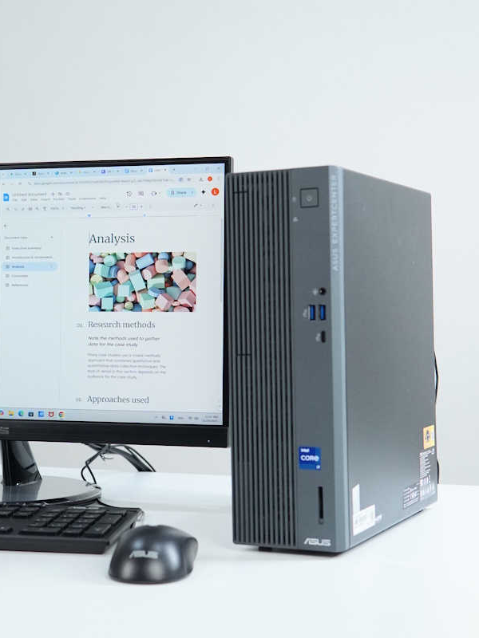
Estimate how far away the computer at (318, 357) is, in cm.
108.5
